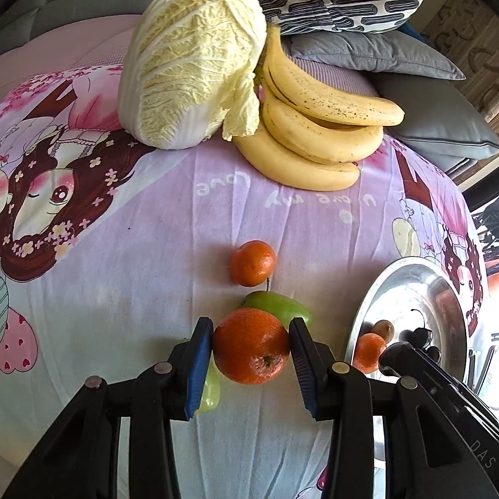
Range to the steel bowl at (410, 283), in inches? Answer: That's 9.0 inches.
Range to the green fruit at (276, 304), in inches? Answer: That's 6.5 inches.
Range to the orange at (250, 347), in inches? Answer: That's 3.9 inches.
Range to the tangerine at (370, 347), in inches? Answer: That's 6.6 inches.
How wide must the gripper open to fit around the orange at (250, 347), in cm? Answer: I'd put it at 3.7 centimetres.
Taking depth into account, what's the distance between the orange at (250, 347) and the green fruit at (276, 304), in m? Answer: approx 0.068 metres
